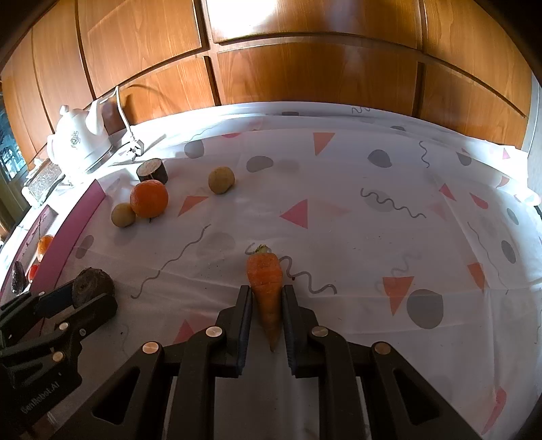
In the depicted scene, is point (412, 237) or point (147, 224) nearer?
point (412, 237)

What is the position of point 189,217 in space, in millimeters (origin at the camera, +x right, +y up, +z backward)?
(-69, 17, -179)

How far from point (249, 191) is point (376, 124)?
255 millimetres

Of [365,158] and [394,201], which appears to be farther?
[365,158]

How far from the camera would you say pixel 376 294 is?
4.44 inches

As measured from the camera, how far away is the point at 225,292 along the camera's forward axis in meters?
0.127

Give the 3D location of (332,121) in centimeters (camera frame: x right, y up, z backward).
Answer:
(10.3, 17.8, -27.7)

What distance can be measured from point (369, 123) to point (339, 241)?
251mm

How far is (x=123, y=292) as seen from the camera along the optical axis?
128mm

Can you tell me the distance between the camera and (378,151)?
20.4 cm

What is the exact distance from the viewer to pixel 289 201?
177 millimetres

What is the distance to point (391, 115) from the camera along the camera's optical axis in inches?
10.57

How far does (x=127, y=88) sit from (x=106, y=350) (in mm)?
530

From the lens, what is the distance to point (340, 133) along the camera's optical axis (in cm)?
20.8

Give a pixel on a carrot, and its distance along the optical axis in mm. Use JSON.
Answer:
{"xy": [265, 287], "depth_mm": 113}

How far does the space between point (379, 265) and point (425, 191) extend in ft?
0.403

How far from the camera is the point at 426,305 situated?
10.0cm

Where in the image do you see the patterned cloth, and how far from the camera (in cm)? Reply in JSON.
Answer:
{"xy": [373, 220], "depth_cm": 15.3}
